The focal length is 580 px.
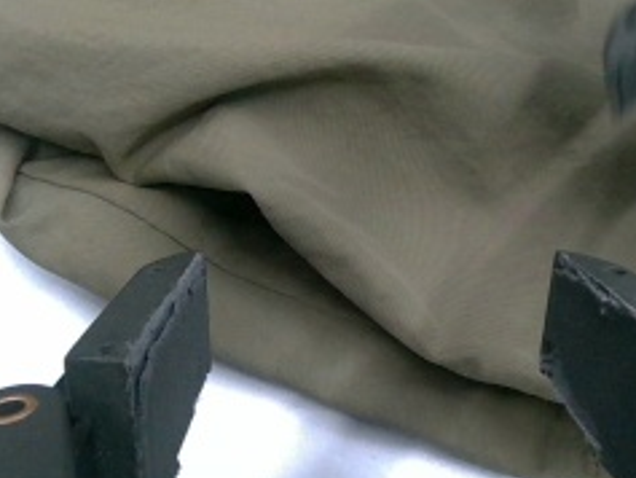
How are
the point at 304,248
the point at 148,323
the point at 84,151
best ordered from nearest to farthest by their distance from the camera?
the point at 148,323, the point at 304,248, the point at 84,151

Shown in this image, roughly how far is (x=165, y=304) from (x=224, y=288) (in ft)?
0.20

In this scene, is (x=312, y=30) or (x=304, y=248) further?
(x=312, y=30)

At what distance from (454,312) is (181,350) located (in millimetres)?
71

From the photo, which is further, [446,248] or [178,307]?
[446,248]

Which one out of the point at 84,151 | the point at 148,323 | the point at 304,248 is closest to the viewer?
the point at 148,323

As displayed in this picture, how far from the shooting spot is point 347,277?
0.12 metres

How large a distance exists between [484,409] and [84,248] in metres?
0.10

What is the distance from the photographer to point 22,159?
0.492 ft

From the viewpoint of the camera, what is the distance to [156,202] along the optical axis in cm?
14.2

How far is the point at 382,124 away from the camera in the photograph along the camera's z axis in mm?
141

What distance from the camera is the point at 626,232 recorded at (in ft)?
0.54

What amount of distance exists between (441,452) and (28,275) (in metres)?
0.11

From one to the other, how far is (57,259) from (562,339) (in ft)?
0.36

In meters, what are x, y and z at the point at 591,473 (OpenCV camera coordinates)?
(0.064, 0.055, 0.134)

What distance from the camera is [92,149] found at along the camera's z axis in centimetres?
13.7

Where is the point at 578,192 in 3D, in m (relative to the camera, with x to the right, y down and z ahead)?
(0.075, -0.013, 0.166)

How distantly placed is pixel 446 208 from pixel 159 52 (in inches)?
3.05

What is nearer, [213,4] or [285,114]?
[285,114]

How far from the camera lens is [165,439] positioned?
7.5cm

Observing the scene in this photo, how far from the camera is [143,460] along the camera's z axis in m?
0.07

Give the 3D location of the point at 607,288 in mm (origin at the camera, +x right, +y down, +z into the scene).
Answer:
(40, 7, 80)

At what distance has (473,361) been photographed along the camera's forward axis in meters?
0.12
